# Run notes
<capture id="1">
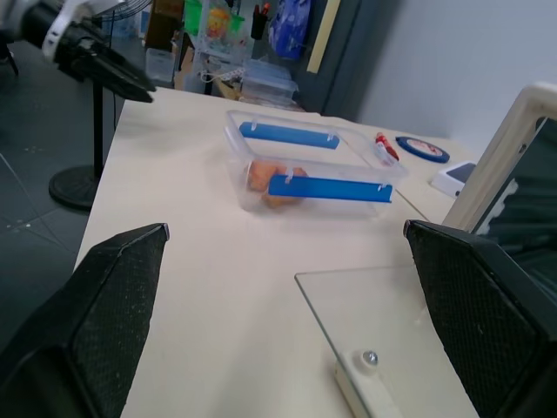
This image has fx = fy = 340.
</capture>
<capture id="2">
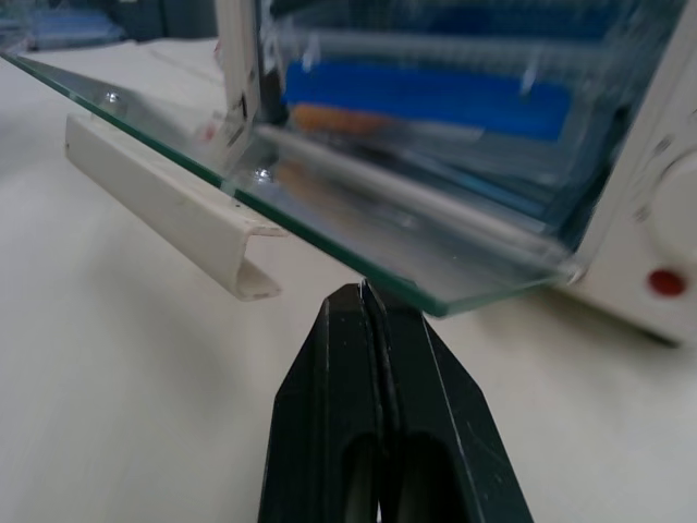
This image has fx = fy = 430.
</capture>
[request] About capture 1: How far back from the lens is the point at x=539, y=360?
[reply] Roughly 2.2 inches.
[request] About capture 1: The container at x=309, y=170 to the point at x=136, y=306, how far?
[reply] Roughly 10.7 inches.
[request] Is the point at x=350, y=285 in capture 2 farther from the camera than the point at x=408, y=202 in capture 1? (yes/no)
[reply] No.
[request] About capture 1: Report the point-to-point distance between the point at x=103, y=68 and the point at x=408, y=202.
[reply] Roughly 16.5 inches.
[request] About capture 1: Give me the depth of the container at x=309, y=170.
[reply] Roughly 13.1 inches.
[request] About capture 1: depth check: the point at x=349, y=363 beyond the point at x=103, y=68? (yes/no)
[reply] No.
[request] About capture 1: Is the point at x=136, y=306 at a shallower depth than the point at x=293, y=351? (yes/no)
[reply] Yes.
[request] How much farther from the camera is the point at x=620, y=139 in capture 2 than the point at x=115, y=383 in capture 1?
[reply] 4.0 inches.
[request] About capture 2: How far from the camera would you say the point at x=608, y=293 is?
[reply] Roughly 7.2 inches.
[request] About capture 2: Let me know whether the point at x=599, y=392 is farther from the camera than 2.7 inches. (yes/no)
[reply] Yes.
